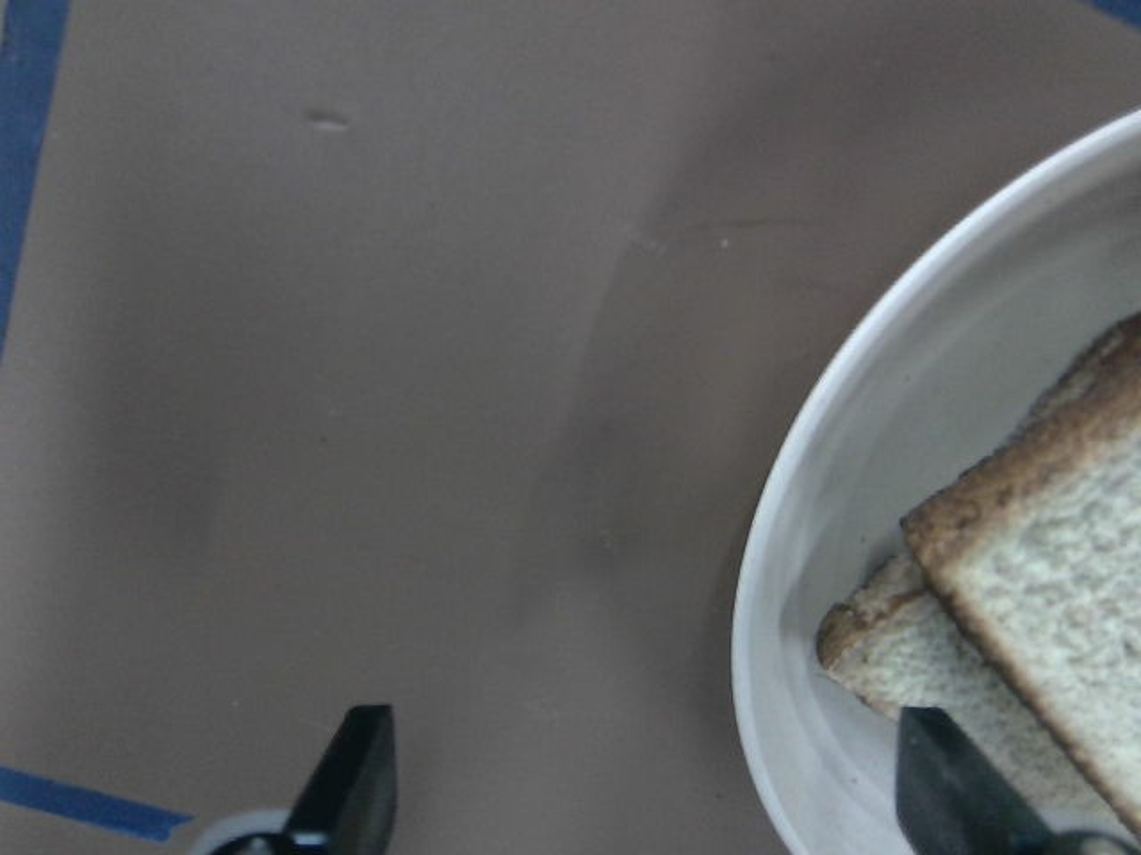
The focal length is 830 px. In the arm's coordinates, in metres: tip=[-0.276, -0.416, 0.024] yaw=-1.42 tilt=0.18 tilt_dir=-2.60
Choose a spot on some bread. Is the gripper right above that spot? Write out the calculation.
Bread: pixel (1027, 547)
Going straight down, the gripper lands at: (624, 659)
Error right in the image ≈ 0.067 m
Error up in the image ≈ 0.039 m
Image right, in the arm's axes = (cos(yaw), sin(yaw)) = (cos(-1.42), sin(-1.42)) = (0.150, -0.989)
Image up, in the arm's axes = (-sin(yaw), cos(yaw)) = (0.989, 0.150)
Move = error right * image right + error up * image up = 0.067 * (0.150, -0.989) + 0.039 * (0.989, 0.150) = (0.049, -0.060) m
Target = tip + move = (-0.276, -0.416) + (0.049, -0.060) = (-0.227, -0.476) m
Length of the move = sqrt(0.049^2 + (-0.060)^2) = 0.077 m
Lined up (within 0.02 m)? 0.077 >= 0.02, so no
